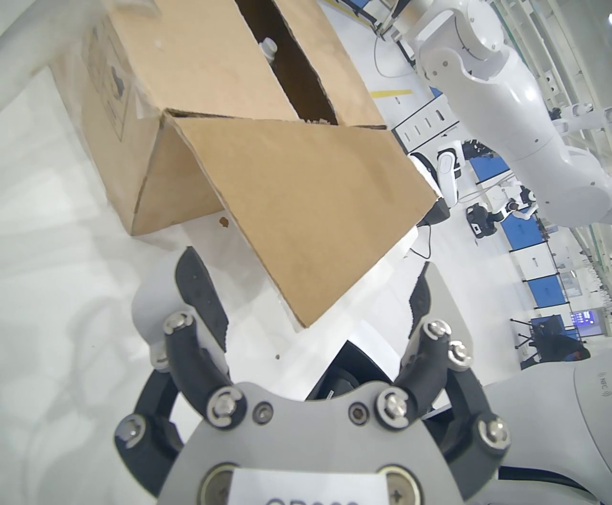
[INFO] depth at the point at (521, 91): 27.0cm
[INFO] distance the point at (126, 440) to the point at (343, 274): 11.4cm
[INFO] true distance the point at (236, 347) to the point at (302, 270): 18.3cm
